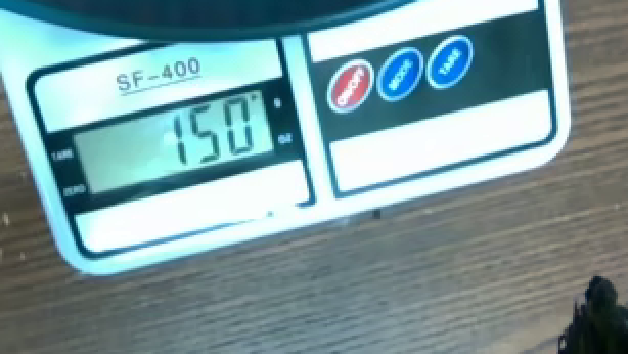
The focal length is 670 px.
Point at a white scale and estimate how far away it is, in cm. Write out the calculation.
Pixel: (209, 146)
Opposite edges: (25, 143), (564, 68)
Apparent size = √((564 - 25)² + (143 - 68)²) = 544 px
Physical size ≈ 15.2 cm
Depth = focal length × physical size / apparent size = 670 × 15.2 / 544 = 18.7 cm
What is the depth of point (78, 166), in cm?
18.1
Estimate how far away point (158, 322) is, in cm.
20.6
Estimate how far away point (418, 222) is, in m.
0.210
